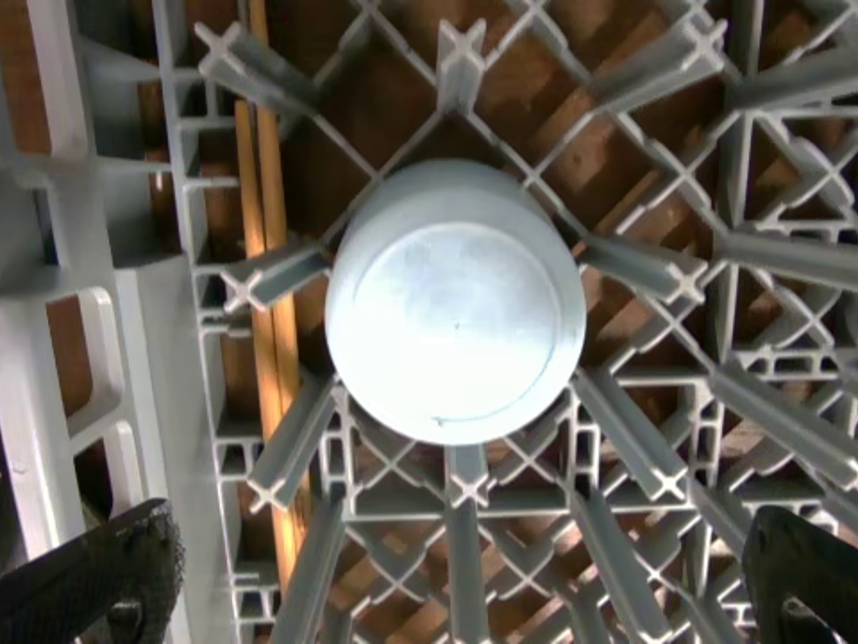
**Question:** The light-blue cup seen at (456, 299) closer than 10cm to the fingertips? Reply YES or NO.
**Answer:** YES

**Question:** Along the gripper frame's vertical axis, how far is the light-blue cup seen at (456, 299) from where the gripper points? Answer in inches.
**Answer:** Move 0.9in up.

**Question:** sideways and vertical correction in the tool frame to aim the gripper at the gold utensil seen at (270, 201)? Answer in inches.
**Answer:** It's 2.5in to the left and 1.0in up in the gripper's frame.

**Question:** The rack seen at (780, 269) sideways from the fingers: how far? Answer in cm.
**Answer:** 11.0cm to the right or so.

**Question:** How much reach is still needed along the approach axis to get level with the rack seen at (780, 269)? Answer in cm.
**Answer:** 11.4cm or so.

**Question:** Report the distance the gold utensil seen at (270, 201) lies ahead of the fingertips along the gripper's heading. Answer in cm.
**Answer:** About 12.7cm along the axis.

